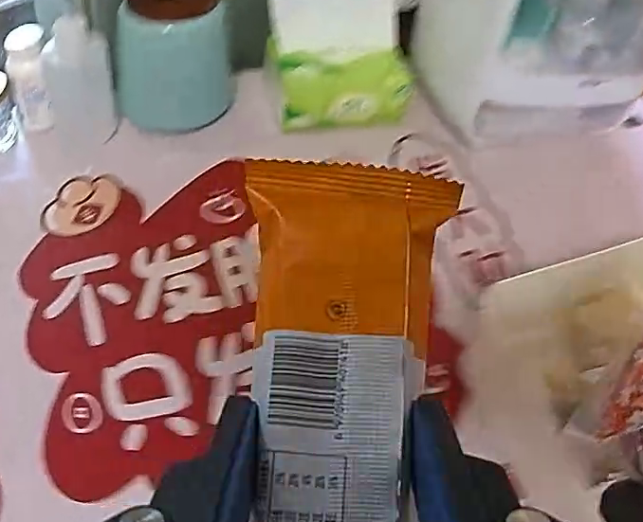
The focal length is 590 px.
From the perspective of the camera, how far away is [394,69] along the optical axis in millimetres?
554

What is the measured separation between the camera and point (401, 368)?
0.122m

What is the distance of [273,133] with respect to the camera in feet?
1.859

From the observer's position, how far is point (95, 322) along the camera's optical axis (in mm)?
419

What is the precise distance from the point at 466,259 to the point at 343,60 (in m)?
0.224

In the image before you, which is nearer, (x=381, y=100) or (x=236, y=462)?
(x=236, y=462)

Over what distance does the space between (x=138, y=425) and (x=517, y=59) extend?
1.461 feet

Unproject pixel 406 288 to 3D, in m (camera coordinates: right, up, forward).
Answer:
(0.020, -0.006, 0.134)

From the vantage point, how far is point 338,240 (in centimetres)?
13.8

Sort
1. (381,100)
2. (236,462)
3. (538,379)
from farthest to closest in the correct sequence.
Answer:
(381,100) > (538,379) > (236,462)

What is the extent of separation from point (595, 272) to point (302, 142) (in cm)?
30.0

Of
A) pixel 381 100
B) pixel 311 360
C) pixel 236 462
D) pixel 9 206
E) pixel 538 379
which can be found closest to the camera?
pixel 236 462

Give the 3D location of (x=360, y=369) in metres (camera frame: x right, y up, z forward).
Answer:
(0.008, -0.023, 0.122)

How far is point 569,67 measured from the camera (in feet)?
1.684

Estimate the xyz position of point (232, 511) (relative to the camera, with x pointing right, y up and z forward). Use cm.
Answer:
(-1.4, -4.0, 8.8)

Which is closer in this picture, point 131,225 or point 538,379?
point 538,379

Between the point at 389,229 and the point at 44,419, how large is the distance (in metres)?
0.333

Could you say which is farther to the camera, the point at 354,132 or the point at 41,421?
the point at 354,132

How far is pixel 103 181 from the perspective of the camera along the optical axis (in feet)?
1.646

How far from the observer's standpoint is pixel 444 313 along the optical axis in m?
0.466

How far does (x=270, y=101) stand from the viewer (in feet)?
1.939

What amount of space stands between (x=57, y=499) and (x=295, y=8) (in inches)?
18.54

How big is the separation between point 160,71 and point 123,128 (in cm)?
8.5
